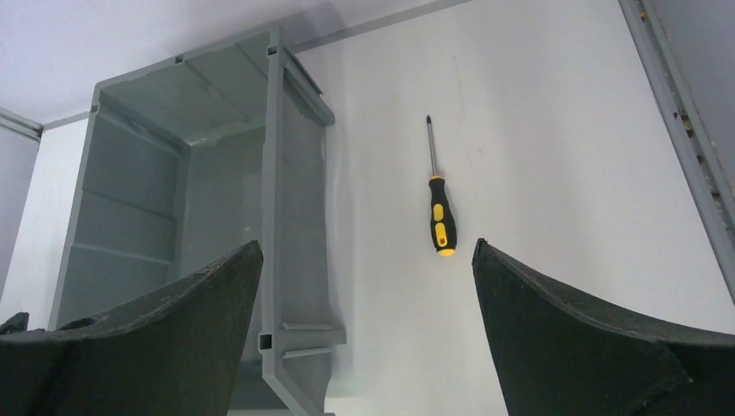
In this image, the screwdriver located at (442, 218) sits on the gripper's right.
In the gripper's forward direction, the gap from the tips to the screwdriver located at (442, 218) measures 19 centimeters.
